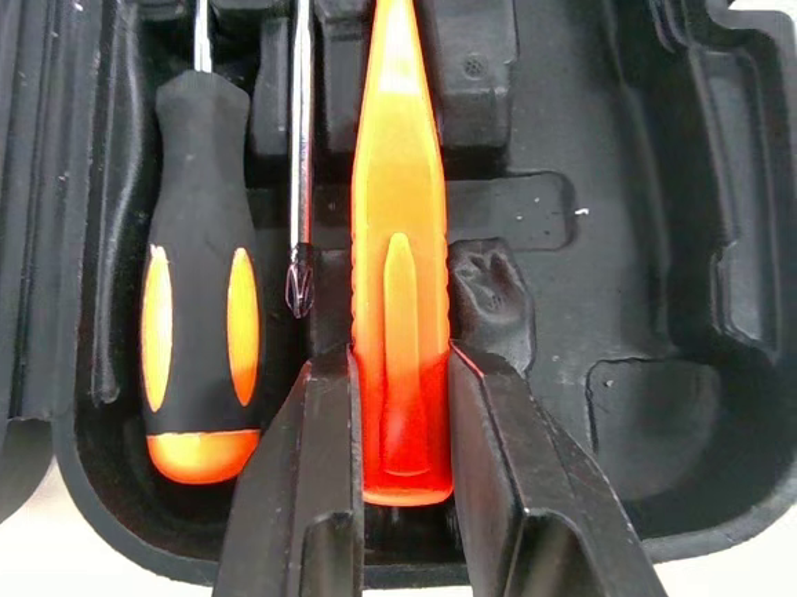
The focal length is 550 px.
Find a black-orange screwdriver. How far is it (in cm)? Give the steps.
Location: (200, 317)
Edge pixels: (149, 242), (255, 242)
Size in the image = 255 - 149 = 106 px
True size ≈ 2.1 cm
Depth = focal length × true size / size in the image = 550 × 2.1 / 106 = 10.9 cm
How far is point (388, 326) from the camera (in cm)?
9.2
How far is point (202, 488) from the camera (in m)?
0.107
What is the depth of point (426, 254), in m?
0.095
